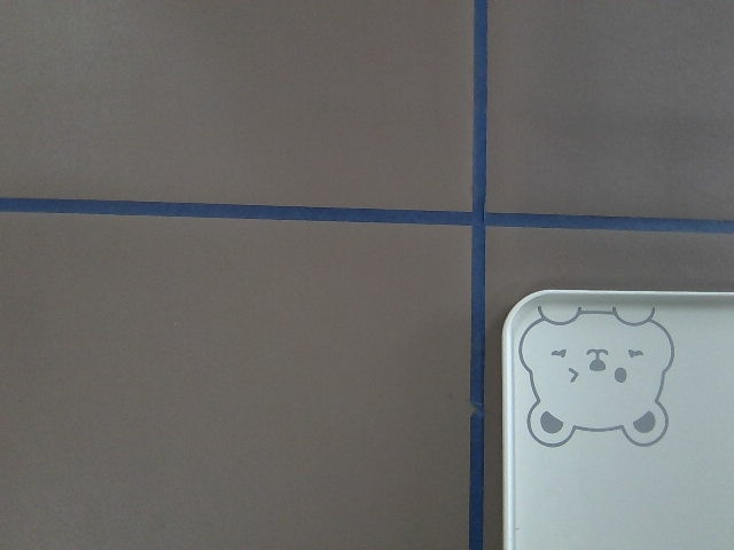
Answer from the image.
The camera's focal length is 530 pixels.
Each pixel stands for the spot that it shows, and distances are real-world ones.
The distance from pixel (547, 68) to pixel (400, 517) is 342mm.
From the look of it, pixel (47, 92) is 378mm from the camera.
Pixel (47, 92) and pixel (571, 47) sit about 383mm from each other.
